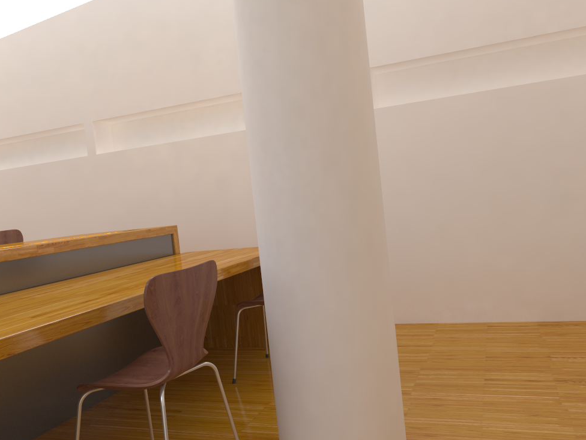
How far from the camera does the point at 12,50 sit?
441cm

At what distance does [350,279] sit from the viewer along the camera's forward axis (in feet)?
5.22

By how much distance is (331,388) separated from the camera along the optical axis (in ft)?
5.23

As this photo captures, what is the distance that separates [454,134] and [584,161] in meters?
0.72

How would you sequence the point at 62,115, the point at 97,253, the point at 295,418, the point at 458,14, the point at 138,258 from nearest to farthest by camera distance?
1. the point at 295,418
2. the point at 97,253
3. the point at 138,258
4. the point at 458,14
5. the point at 62,115

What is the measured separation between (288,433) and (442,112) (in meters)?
2.25

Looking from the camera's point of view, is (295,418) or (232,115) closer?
(295,418)

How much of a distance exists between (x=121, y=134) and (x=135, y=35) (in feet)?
2.64

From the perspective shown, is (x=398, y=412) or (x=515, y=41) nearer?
(x=398, y=412)

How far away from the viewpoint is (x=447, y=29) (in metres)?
3.20

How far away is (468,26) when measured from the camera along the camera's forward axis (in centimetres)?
316

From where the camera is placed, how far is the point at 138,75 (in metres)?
3.99

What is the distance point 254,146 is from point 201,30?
2436 millimetres

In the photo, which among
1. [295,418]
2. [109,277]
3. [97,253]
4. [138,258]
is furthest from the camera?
[138,258]

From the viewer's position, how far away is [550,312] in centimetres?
311

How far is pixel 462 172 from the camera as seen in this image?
3.23m

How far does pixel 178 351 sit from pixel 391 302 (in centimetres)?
69

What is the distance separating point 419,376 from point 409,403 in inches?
12.5

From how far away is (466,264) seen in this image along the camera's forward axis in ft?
10.7

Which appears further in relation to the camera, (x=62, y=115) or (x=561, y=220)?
(x=62, y=115)

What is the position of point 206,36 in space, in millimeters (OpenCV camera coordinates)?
(-609, -1292, 3769)

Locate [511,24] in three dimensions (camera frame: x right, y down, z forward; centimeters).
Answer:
(126, -112, 308)

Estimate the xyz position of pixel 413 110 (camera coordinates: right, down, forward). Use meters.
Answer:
(0.74, -0.67, 3.30)
